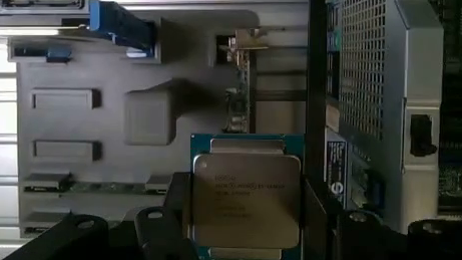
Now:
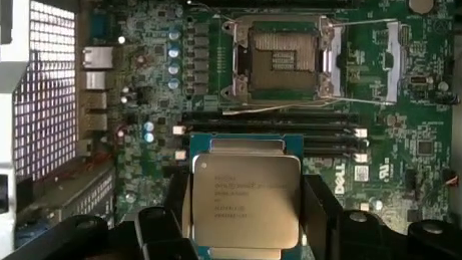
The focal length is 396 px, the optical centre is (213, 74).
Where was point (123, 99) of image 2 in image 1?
hidden
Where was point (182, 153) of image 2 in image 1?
hidden
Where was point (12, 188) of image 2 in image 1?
[435, 130]
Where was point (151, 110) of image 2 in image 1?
hidden
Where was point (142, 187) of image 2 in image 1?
hidden
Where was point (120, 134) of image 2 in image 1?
hidden
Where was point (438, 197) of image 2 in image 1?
out of view
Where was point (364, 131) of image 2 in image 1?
out of view
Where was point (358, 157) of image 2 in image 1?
out of view
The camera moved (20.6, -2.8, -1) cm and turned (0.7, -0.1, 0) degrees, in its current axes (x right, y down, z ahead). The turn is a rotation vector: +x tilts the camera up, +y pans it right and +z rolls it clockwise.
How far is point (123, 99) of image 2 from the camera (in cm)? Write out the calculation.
Match in image 1: hidden, so can't triangulate
Estimated depth ≈ 33.2 cm
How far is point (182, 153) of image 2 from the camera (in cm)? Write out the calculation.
Match in image 1: hidden, so can't triangulate
Estimated depth ≈ 33.8 cm
